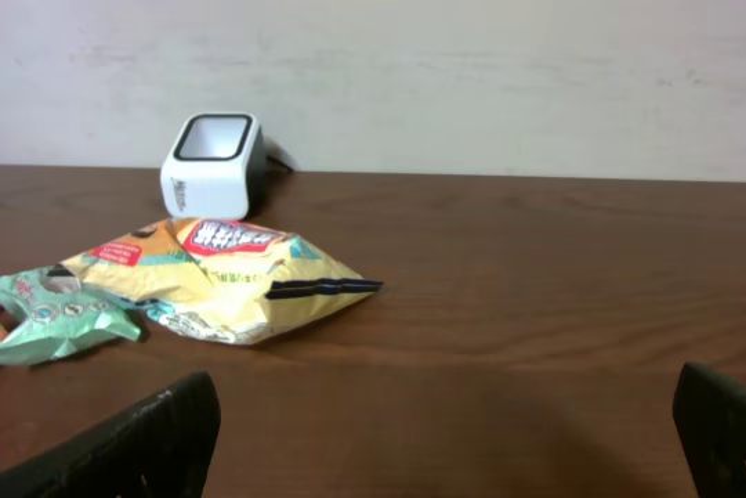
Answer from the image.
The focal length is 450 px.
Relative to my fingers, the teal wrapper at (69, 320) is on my left.
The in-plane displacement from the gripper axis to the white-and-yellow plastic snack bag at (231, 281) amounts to 6.0 inches to the left and 3.4 inches down.
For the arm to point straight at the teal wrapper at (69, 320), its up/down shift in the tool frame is 4.1 inches down.
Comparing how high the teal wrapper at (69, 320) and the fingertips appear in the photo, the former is higher.
